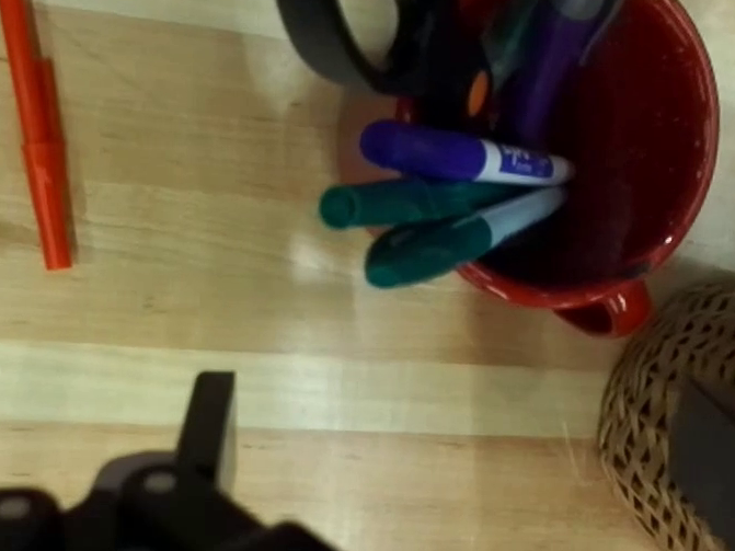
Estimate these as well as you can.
If you measured from the camera, would the teal marker at pixel (457, 239) or the spot at pixel (172, 92) be closer?
The teal marker at pixel (457, 239)
Is the distance from the camera to the spot at pixel (642, 290) smaller than the distance from the camera to the spot at pixel (425, 164)? Yes or no?
No
how about the scissors at pixel (433, 23), is it farther than 5 inches from the camera
Yes or no?
Yes
Checking: how far is the spot at pixel (172, 92) from the scissors at pixel (433, 23)?
4.8 inches
How far back from the lens is the spot at pixel (68, 307)?
10.0 inches
Find the real distance, not the image one, between the spot at pixel (256, 511) and the teal marker at pixel (457, 239).
5.8 inches
From the camera, how far is the spot at pixel (241, 478)?
10.8 inches
